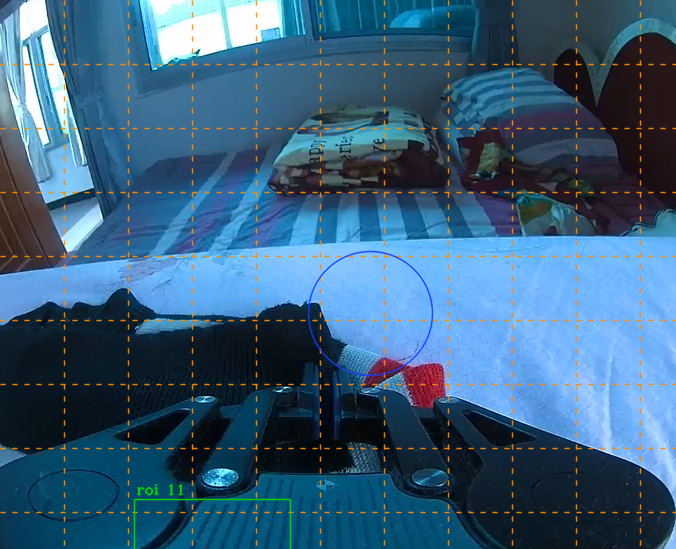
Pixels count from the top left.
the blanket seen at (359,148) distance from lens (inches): 36.0
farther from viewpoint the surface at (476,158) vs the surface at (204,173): surface at (204,173)
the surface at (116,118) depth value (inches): 54.7
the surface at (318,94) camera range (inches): 54.8
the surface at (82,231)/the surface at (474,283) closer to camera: surface at (474,283)
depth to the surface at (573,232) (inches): 26.7
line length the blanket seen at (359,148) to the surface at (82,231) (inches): 94.5
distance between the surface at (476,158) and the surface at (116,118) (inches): 63.8
